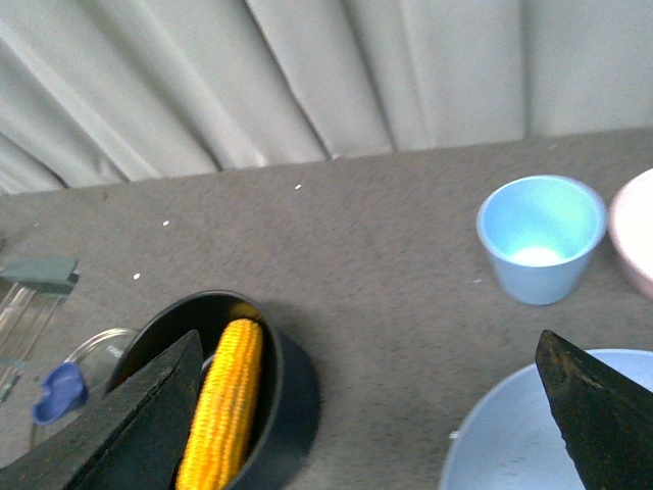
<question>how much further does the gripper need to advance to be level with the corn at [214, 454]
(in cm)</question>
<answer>Approximately 11.0 centimetres.</answer>
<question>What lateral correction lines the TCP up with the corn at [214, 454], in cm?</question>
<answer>Left by 9.3 centimetres.</answer>
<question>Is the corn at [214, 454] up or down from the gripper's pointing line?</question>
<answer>Down.</answer>
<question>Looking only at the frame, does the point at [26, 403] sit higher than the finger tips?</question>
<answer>No.</answer>
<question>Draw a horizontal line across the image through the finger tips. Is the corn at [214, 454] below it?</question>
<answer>Yes.</answer>
